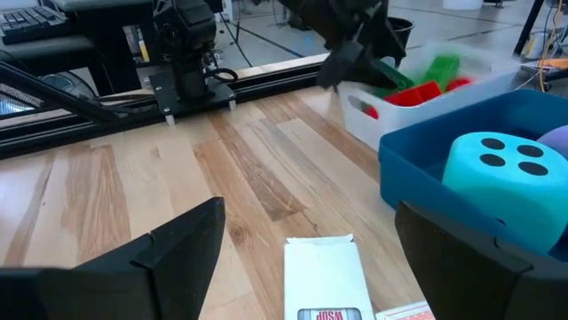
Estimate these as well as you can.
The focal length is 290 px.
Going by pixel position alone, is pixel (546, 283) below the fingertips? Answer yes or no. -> Yes.
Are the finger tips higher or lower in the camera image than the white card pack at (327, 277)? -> The finger tips are higher in the camera image.
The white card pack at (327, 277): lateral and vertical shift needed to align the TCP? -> The in-plane displacement between the gripper axis and the white card pack at (327, 277) amounts to 0.022 m to the right and 0.103 m down.
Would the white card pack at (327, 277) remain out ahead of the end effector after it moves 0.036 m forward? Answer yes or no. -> yes
